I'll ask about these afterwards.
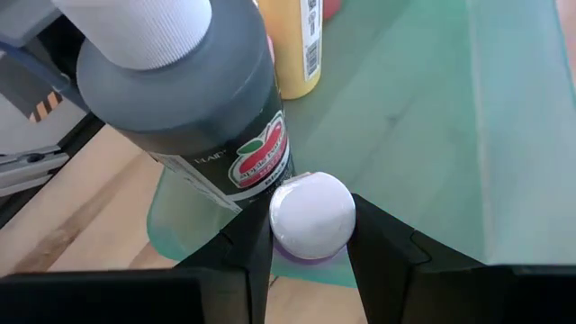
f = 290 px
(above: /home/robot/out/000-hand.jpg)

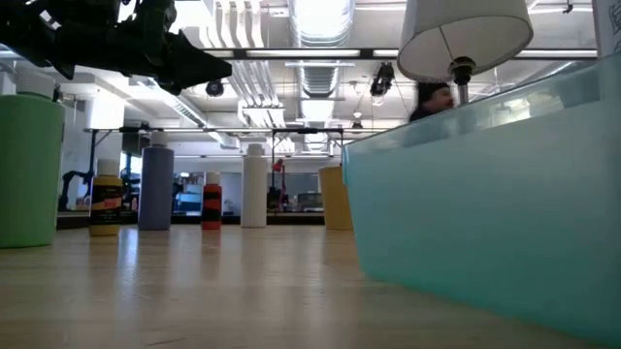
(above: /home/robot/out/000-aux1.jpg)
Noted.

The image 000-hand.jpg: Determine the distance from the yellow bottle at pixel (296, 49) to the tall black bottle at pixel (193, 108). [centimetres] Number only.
11.9
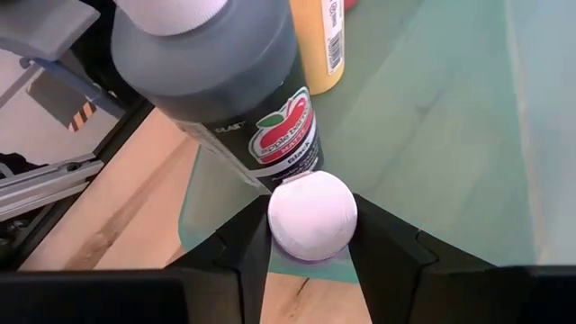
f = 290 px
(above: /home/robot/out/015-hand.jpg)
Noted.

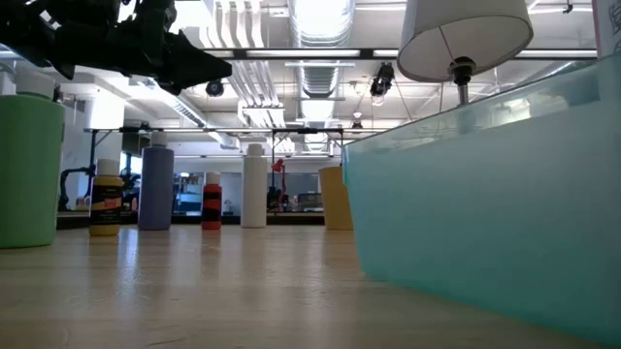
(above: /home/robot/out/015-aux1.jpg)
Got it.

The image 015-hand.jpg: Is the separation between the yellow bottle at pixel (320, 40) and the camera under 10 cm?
no
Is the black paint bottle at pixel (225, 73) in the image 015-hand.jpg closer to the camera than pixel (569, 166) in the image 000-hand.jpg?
yes
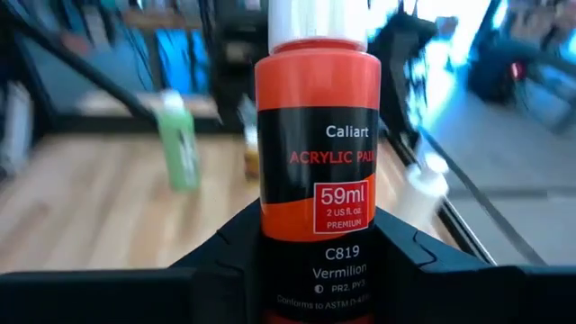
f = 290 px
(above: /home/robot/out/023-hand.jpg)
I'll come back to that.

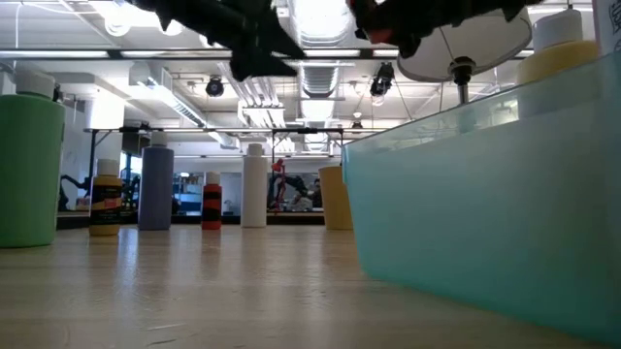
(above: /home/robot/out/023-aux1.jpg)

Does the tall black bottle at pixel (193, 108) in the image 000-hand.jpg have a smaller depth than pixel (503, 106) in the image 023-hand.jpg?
yes
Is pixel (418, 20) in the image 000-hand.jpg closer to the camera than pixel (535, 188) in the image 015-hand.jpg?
no
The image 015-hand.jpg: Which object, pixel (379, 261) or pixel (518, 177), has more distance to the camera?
pixel (518, 177)
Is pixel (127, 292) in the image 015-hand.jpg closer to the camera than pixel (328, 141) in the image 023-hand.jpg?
yes
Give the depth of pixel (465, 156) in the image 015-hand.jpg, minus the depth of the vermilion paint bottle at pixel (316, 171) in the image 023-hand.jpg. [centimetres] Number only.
11.0
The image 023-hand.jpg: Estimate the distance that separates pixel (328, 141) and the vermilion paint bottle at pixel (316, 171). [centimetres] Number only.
0.8
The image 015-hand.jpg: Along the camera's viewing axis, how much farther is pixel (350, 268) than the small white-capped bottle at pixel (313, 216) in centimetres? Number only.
8.3
